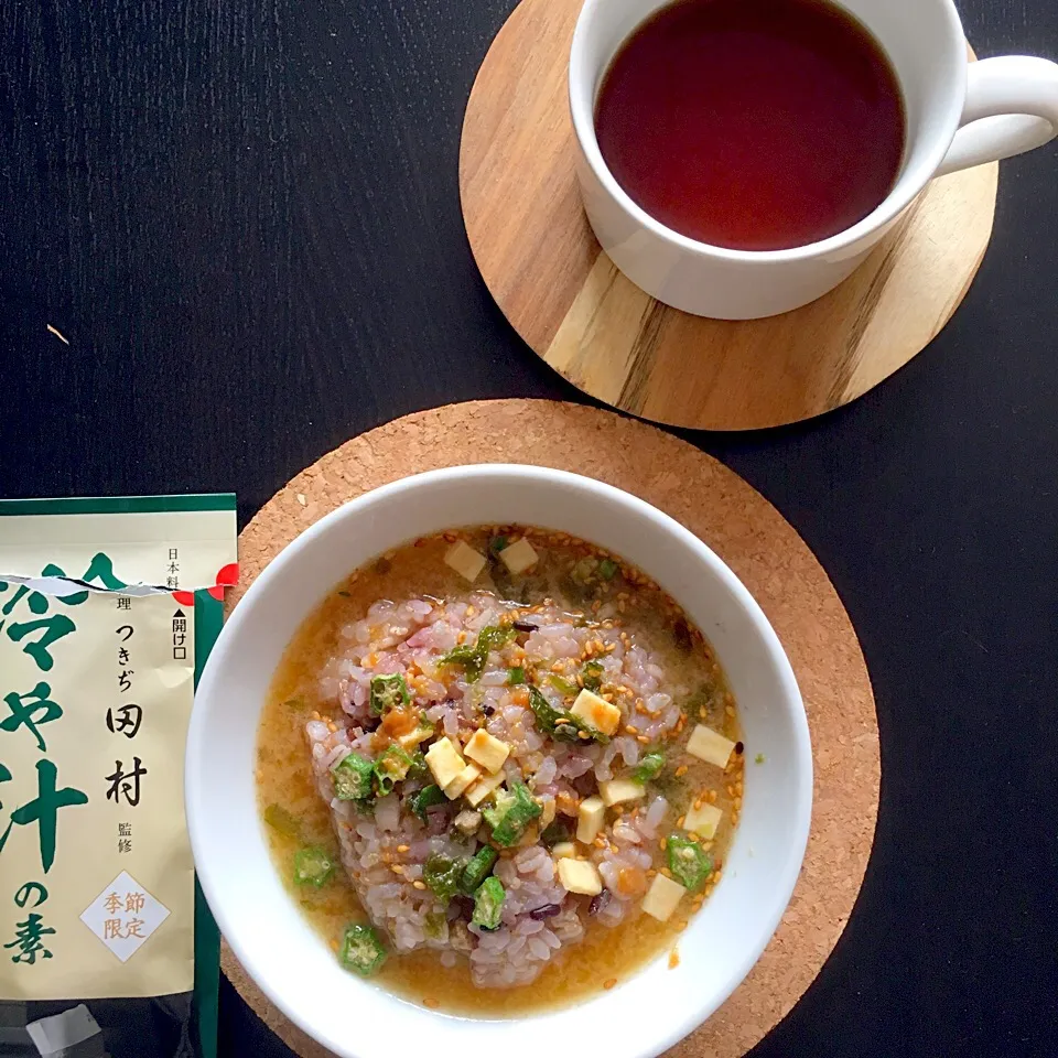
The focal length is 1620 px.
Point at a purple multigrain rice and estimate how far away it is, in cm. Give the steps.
Location: (530, 757)
Opposite edges: (454, 602), (514, 985)
Span in the image = √((514 − 454)² + (985 − 602)²) = 388 px
Real span ≈ 10.2 cm
Depth = focal length × real span ÷ span in the image = 1620 × 10.2 ÷ 388 = 42.6 cm
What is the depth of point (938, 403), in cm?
46.1
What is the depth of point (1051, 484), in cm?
46.4
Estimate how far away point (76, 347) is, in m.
0.472
